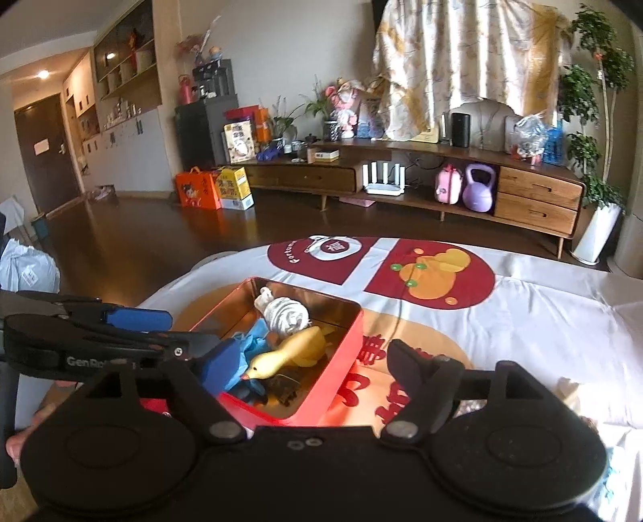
Which is farther out, the spot at (181, 196) or the wooden TV cabinet near (538, 189)? Answer: The spot at (181, 196)
Of the spot at (379, 229) and the purple kettlebell near (478, 189), which lies nearer to the camera? Answer: The purple kettlebell near (478, 189)
Along the viewing direction, how far away is the spot at (395, 70)? Use centimetres. Answer: 139 cm
Is the white router near (384, 179) or is the spot at (537, 138) the farther one from the camera? Answer: The white router near (384, 179)
Roughly how far is the wooden TV cabinet near (538, 189) from the white router near (384, 179) in the actual scene? Use centimetres. Answer: 97 cm
